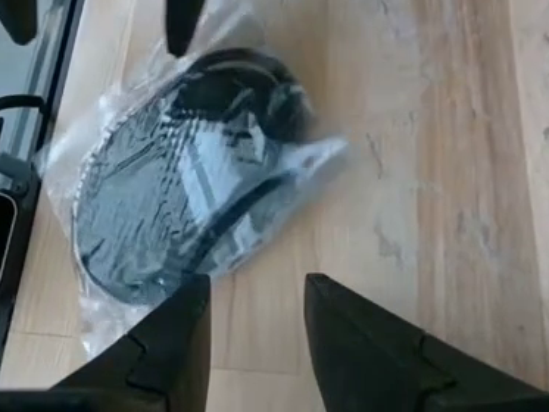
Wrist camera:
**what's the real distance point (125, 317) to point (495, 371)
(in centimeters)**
About 11.6 cm.

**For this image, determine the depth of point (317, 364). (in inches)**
About 3.8 in.

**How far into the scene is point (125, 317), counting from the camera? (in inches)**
About 6.0 in.

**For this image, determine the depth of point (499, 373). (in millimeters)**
About 66 mm.

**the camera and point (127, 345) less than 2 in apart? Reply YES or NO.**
NO.

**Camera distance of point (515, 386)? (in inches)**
About 2.5 in.

